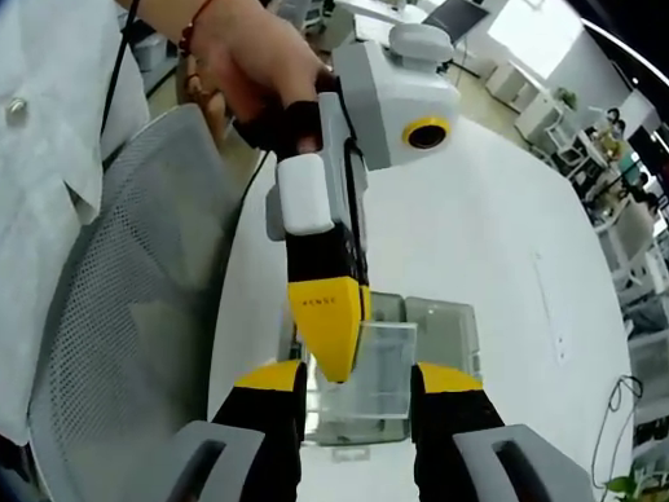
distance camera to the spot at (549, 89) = 2.914 m
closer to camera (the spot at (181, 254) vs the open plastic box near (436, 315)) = the spot at (181, 254)
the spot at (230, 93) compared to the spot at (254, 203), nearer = the spot at (230, 93)
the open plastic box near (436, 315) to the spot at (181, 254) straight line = 0.304 m
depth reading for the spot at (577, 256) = 0.575 m
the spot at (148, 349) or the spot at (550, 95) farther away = the spot at (550, 95)
